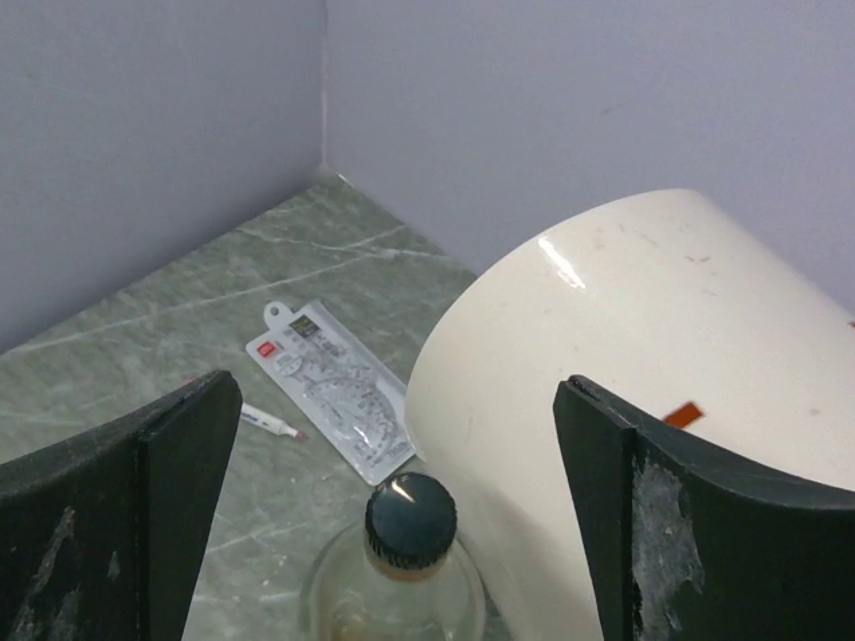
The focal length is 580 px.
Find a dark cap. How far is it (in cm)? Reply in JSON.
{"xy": [410, 518], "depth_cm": 17.6}
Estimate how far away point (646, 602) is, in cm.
9.2
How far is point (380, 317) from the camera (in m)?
0.549
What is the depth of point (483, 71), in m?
0.477
